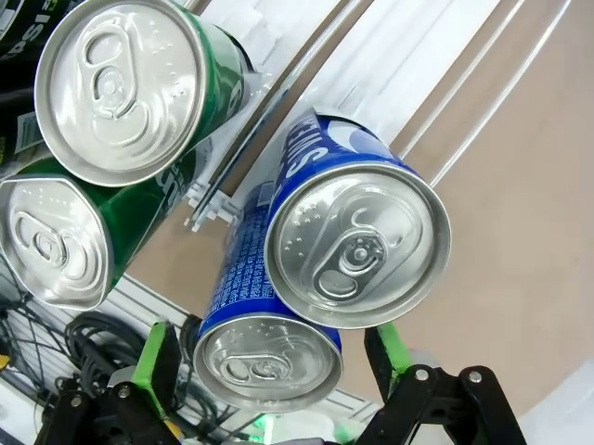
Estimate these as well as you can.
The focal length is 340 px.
Between the point at (502, 158) and the point at (387, 240), how far is it? Measure in metres. 0.195 m.
As seen in the photo, which lies farther from the camera: the point at (387, 240) or the point at (502, 158)? The point at (502, 158).
Depth to the point at (510, 227), please. Measure in metres. 0.246 m.
Which is closer to where the photo was taken from, the point at (496, 370) or the point at (225, 60)? The point at (225, 60).
Distance between the point at (510, 227) and the point at (496, 370) please
Measure in metres. 0.194 m.
depth from camera for the point at (468, 16)
Measure in metres. 0.171 m.
Would you say the point at (148, 106) lies more than 0.05 m from where the camera is? Yes.
